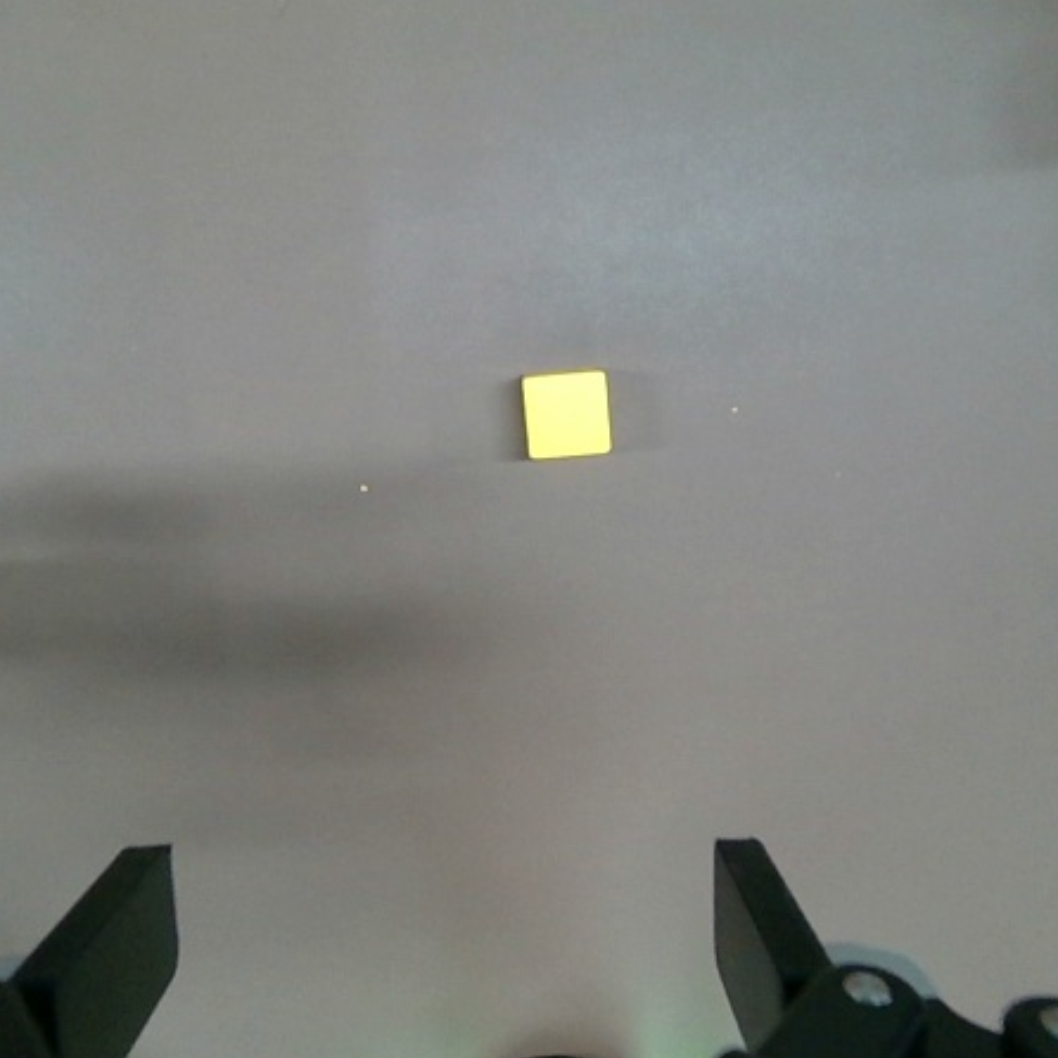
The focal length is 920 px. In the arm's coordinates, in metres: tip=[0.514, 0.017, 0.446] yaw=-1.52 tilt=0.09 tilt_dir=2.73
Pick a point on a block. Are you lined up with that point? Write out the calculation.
Block: at (563, 413)
Spot straight below the gripper: (509, 485)
Error right in the picture: about 0.035 m
Error up in the picture: about 0.049 m
Picture right, in the arm's axes = (cos(yaw), sin(yaw)) = (cos(-1.52), sin(-1.52)) = (0.051, -0.999)
Picture up, in the arm's axes = (-sin(yaw), cos(yaw)) = (0.999, 0.051)
Move = error right * picture right + error up * picture up = 0.035 * (0.051, -0.999) + 0.049 * (0.999, 0.051) = (0.051, -0.032) m
New position = tip + move = (0.514, 0.017) + (0.051, -0.032) = (0.565, -0.015) m
Length of the move = sqrt(0.051^2 + (-0.032)^2) = 0.060 m
Lined up (within 0.02 m)? 0.060 >= 0.02, so no
